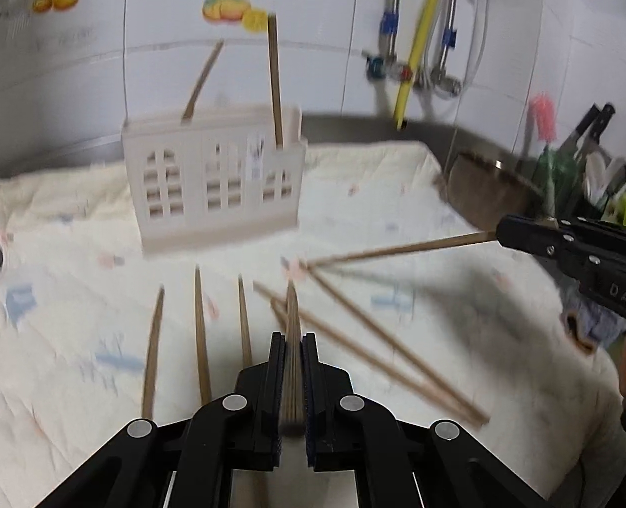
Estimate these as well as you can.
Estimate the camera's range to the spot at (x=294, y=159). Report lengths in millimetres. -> 323 mm
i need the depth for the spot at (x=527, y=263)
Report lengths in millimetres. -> 393 mm
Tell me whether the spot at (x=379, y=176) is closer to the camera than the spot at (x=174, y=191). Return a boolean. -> false
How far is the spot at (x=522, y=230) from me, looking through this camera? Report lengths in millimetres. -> 156 mm
